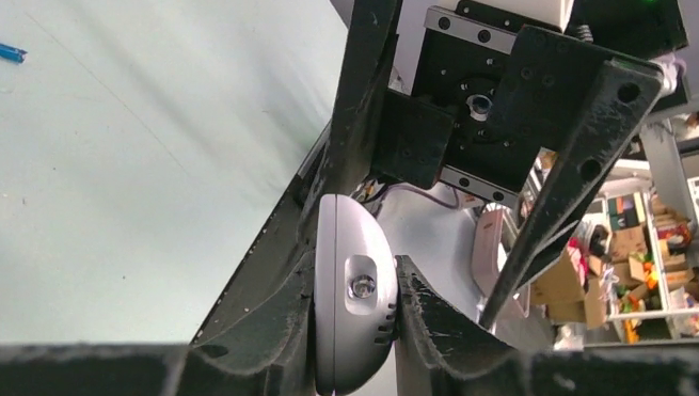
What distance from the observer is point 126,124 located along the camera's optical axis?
42.4 cm

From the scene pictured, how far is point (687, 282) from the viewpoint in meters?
3.583

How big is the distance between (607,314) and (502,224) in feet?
10.977

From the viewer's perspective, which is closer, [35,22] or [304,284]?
[304,284]

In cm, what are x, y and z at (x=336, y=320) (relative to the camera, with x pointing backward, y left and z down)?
(-10.4, 0.3, 2.8)

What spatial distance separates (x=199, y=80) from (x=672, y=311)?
13.384 ft

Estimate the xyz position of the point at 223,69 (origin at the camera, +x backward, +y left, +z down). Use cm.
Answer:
(-53.2, 14.4, -14.6)

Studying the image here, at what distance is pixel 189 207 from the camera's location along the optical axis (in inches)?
17.90

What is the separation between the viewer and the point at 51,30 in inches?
15.38

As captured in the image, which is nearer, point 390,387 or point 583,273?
point 390,387

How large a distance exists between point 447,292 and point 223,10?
0.584 metres

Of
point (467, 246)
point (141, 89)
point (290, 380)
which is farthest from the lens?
point (467, 246)

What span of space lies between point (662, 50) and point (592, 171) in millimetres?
110

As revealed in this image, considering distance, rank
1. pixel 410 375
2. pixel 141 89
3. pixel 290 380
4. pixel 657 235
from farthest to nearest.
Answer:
pixel 657 235, pixel 141 89, pixel 410 375, pixel 290 380

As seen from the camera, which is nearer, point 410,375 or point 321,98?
point 410,375

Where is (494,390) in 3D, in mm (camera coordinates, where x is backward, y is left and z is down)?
(-44, -14, 19)

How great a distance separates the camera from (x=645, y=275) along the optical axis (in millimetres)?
3683

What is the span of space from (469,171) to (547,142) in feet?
0.167

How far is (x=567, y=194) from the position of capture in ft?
0.608

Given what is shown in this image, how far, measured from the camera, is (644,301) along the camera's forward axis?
365.4 cm

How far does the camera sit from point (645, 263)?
3720 mm

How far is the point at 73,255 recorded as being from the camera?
36.3 cm

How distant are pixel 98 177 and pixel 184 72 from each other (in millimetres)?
154
